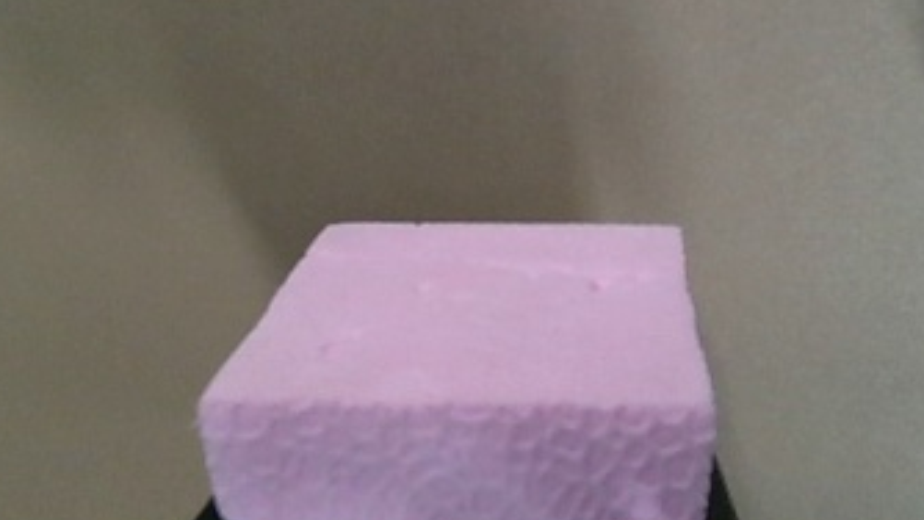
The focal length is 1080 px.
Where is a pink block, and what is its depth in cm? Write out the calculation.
Position in the image: (457, 430)
Edges: (217, 503), (704, 503)
Span in pixels = 704 − 217 = 487 px
True span ≈ 5.7 cm
Distance = focal length × true span / span in pixels = 1080 × 5.7 / 487 = 12.6 cm
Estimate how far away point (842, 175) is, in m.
0.22
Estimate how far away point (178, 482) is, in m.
0.26
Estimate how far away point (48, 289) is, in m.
0.25
